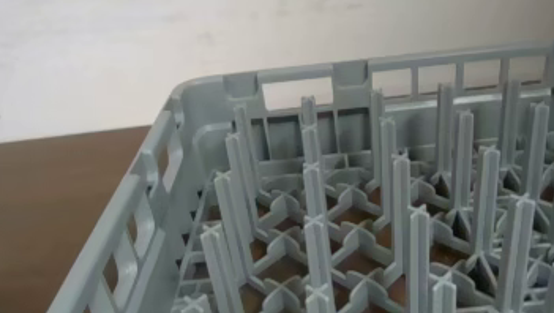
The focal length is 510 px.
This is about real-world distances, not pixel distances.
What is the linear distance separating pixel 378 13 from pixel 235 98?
0.225 meters

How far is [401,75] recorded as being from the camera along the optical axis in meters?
0.479

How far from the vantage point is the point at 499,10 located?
0.578m

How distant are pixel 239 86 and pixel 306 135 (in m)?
0.077

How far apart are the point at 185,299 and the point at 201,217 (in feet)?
0.292

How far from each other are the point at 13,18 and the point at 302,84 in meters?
0.334

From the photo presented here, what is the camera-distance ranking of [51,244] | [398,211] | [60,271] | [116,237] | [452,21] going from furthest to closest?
[452,21], [51,244], [60,271], [398,211], [116,237]

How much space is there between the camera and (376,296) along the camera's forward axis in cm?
31.2

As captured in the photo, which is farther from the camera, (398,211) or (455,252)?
(455,252)

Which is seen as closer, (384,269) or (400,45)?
(384,269)

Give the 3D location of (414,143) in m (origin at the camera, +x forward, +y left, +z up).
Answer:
(0.467, -0.128, 0.012)

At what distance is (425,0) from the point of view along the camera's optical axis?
574 millimetres

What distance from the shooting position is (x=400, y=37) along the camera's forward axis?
0.593m

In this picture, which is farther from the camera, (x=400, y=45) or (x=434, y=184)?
(x=400, y=45)

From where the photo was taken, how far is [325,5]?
577mm

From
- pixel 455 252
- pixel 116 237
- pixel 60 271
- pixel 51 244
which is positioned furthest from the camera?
pixel 51 244

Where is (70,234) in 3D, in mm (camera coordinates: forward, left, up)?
(457, 178, -68)

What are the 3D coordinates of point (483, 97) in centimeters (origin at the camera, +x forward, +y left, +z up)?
(44.6, -18.6, 5.3)

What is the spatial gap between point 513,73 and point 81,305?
0.399 metres

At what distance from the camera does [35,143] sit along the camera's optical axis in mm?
642

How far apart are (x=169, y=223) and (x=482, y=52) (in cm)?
29.3

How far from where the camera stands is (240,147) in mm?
398

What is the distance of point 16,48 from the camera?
1.973 feet
